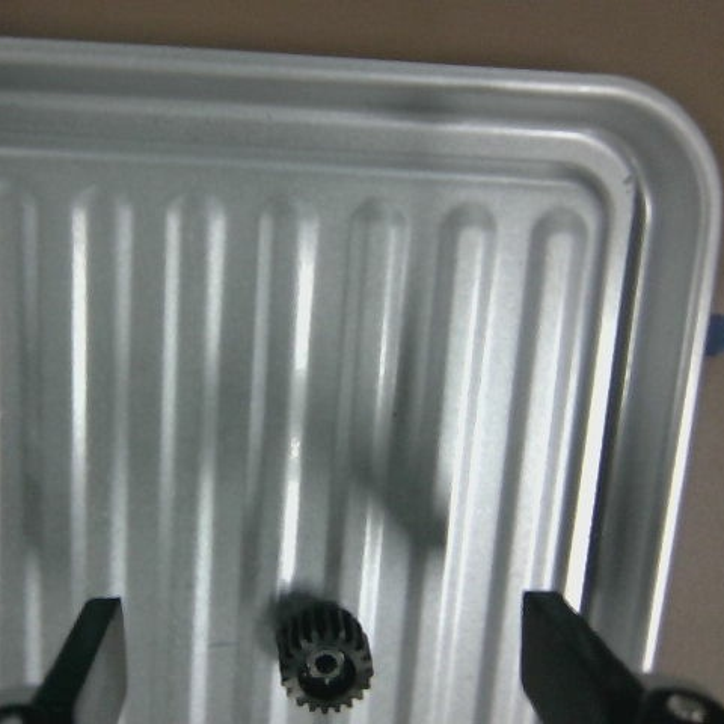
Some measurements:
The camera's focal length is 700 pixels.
Prompt: Before approaching the bearing gear seen at column 322, row 644, how far must I move horizontally and vertically to be lined up? Tell me briefly.
Response: 1 millimetre right and 6 millimetres down, roughly.

